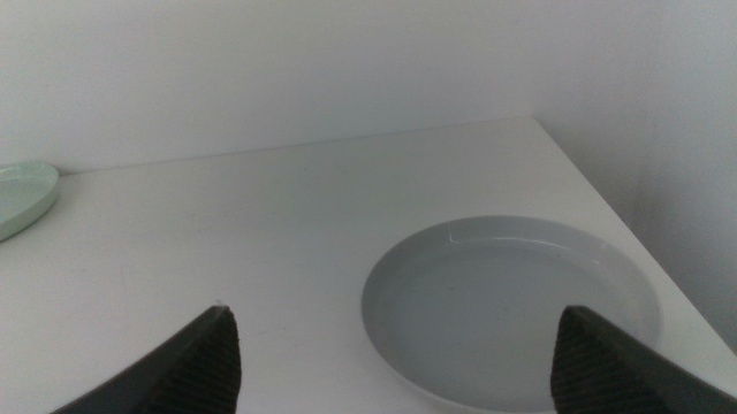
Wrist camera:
**Question:** Distance from the jaw tips to the grey bowl at pixel x=514, y=305 along the approach axis?
**Answer:** The remaining forward travel before the fingers are even with the grey bowl at pixel x=514, y=305 is 21.5 cm.

**Question:** What left-right shift would put the TCP in line with the grey bowl at pixel x=514, y=305?
**Answer:** The side-to-side move that centers the gripper on the grey bowl at pixel x=514, y=305 is 9.4 cm right.

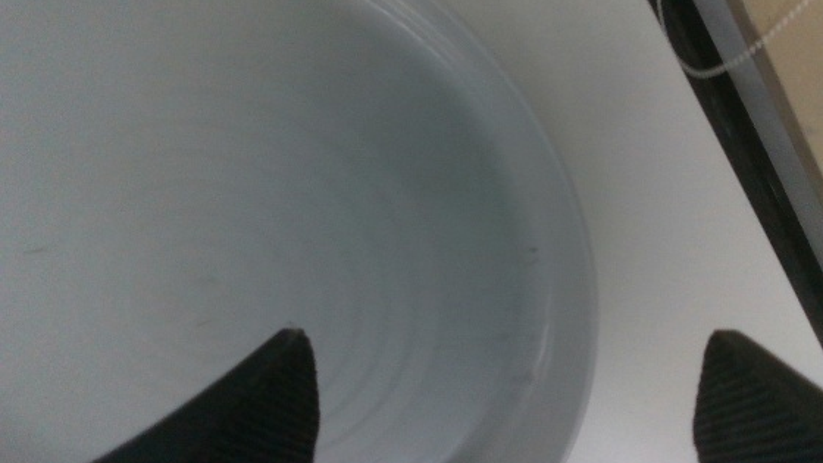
**Question:** Distance from the jaw tips to the grey bowl at pixel x=296, y=209 along the approach axis?
**Answer:** The remaining forward travel before the fingers are even with the grey bowl at pixel x=296, y=209 is 5.5 cm.

**Question:** What left-right shift would put the TCP in line with the grey bowl at pixel x=296, y=209?
**Answer:** The side-to-side move that centers the gripper on the grey bowl at pixel x=296, y=209 is 4.9 cm left.

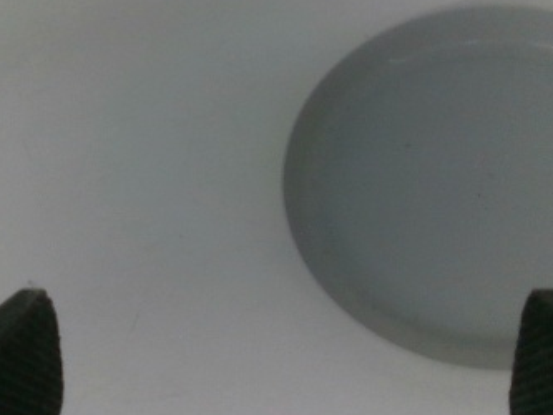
**Question:** Distance from the jaw tips to the grey bowl at pixel x=504, y=173 along the approach axis?
**Answer:** The remaining forward travel before the fingers are even with the grey bowl at pixel x=504, y=173 is 23.1 cm.

**Question:** What left-right shift would put the TCP in line with the grey bowl at pixel x=504, y=173?
**Answer:** The side-to-side move that centers the gripper on the grey bowl at pixel x=504, y=173 is 11.6 cm right.

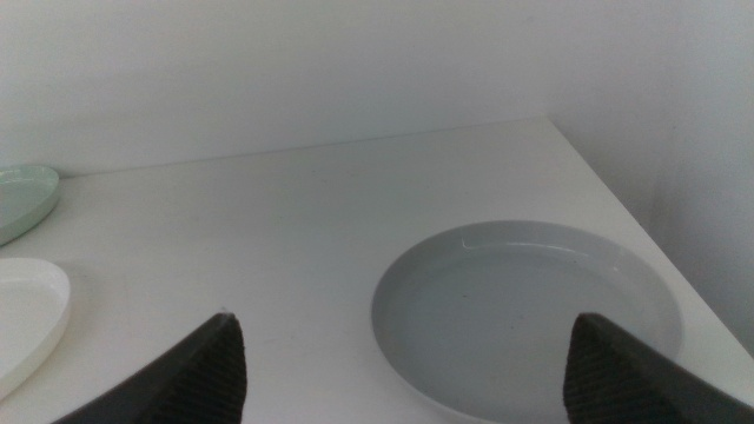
**Question:** Distance from the jaw tips to the white bowl at pixel x=24, y=312 along the approach axis?
**Answer:** The remaining forward travel before the fingers are even with the white bowl at pixel x=24, y=312 is 25.5 cm.

**Question:** What left-right shift would put the TCP in line with the white bowl at pixel x=24, y=312?
**Answer:** The side-to-side move that centers the gripper on the white bowl at pixel x=24, y=312 is 27.7 cm left.

